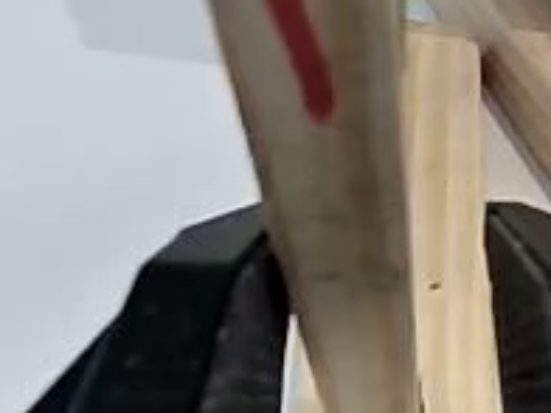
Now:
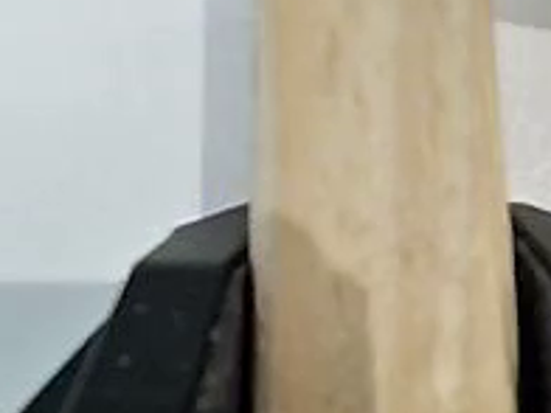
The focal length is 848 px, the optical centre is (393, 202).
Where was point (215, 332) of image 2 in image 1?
on the gripper
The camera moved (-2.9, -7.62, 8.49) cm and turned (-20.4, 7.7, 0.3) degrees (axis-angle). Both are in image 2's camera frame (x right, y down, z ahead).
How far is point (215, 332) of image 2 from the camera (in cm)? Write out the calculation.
In image 1: it moves with the camera, so can't triangulate
Depth by eye ≈ 7.0 cm
